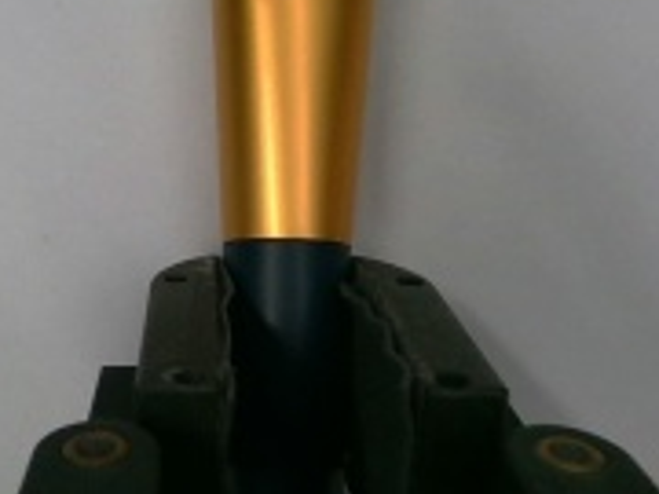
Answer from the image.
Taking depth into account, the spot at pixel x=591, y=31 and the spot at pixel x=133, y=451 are 9 centimetres apart.
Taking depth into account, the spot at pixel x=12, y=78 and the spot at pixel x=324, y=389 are 7 centimetres apart.
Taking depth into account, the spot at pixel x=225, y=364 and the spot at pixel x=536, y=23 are 8 centimetres apart.
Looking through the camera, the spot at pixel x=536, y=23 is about 12 centimetres away.
